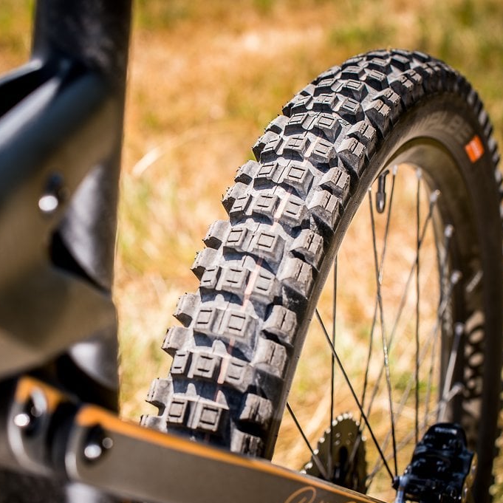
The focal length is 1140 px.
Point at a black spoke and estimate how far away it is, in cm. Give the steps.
Location: (381, 311)
Opposite edges: (383, 179), (396, 472)
Apparent size = √((396 - 383)² + (472 - 179)²) = 293 px
Actual size ≈ 25.8 cm
Depth = focal length × actual size / apparent size = 1140 × 25.8 / 293 = 100.4 cm
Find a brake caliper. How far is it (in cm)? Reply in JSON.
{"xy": [440, 476], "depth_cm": 95.9}
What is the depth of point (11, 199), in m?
0.619
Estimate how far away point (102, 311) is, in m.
0.675
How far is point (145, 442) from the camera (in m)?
0.663
